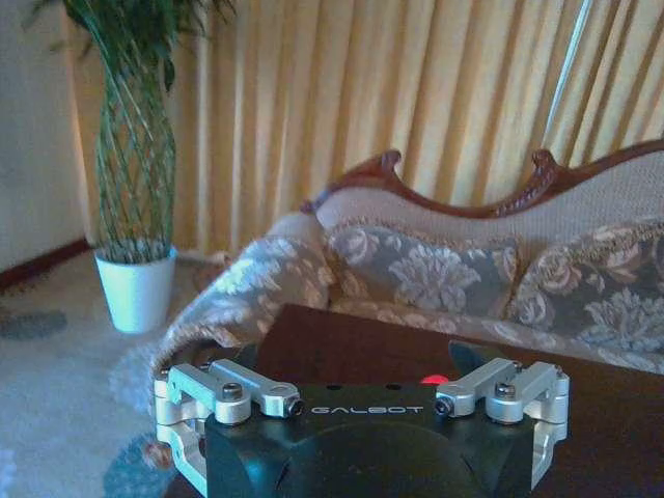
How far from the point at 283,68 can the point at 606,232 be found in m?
1.622

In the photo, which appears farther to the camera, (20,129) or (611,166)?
(20,129)

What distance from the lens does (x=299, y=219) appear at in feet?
5.371

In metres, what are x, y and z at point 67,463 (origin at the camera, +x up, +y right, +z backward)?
(-0.624, -0.790, -1.204)

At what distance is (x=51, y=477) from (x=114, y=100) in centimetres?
127.8

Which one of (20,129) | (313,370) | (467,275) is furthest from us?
(20,129)

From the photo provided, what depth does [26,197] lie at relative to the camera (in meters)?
2.078

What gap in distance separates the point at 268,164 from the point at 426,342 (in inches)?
75.79

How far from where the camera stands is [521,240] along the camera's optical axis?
4.842ft

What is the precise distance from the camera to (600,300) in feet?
4.353

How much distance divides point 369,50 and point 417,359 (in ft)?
6.054

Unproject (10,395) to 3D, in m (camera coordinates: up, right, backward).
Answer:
(-0.498, -1.131, -1.419)

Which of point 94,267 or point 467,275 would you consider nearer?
point 467,275

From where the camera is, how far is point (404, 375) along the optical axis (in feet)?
1.481

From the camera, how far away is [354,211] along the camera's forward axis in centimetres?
158.9

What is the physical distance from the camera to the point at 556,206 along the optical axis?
155.2 centimetres

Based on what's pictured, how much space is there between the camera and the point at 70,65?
217.2 centimetres

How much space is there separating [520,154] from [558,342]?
40.80 inches

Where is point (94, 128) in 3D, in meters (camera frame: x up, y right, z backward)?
(0.700, -1.329, -2.256)

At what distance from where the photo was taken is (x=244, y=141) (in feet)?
7.175

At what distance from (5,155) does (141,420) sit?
149.3 centimetres

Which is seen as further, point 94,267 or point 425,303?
point 94,267

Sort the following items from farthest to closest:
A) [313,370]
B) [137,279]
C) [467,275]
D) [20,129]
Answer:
[20,129] → [137,279] → [467,275] → [313,370]
